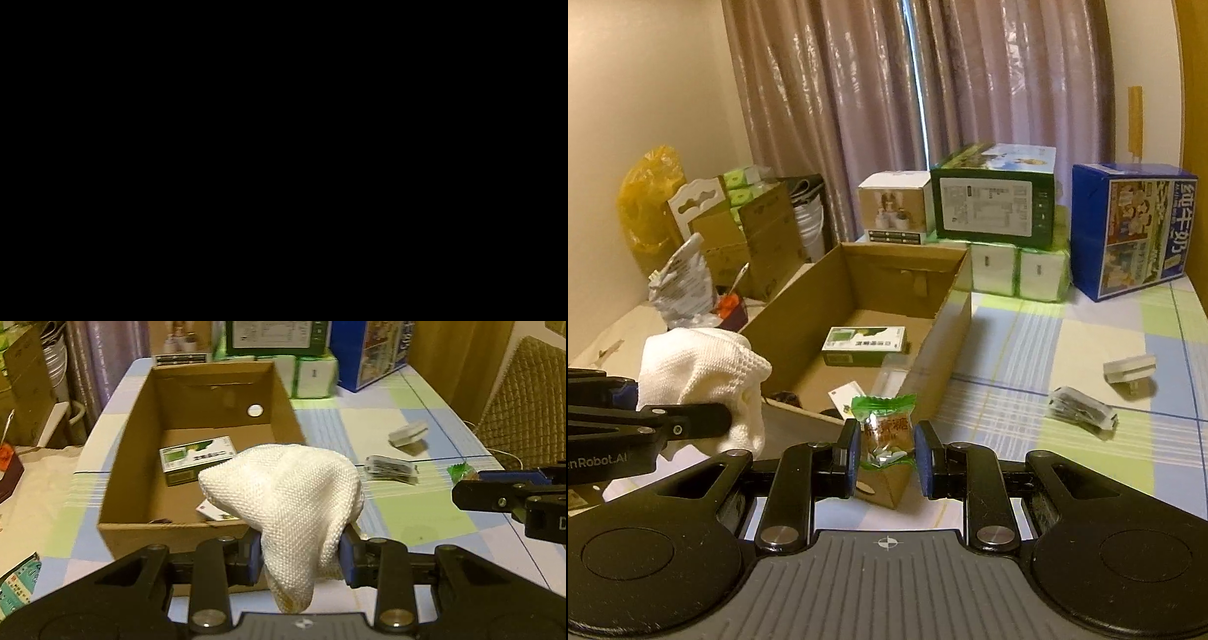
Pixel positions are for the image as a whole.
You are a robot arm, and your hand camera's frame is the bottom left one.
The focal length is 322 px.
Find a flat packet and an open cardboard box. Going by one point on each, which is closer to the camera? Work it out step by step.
Flat packet: pixel (392, 470), depth ~ 51.3 cm
Open cardboard box: pixel (174, 537), depth ~ 25.3 cm
Comparison: 25.3 < 51.3
Closer to the camera: open cardboard box
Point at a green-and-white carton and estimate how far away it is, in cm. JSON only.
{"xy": [196, 459], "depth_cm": 46.2}
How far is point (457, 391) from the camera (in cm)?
108.6
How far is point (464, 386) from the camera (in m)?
1.078
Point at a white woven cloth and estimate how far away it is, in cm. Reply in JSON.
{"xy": [286, 502], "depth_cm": 12.4}
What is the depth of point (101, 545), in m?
0.352
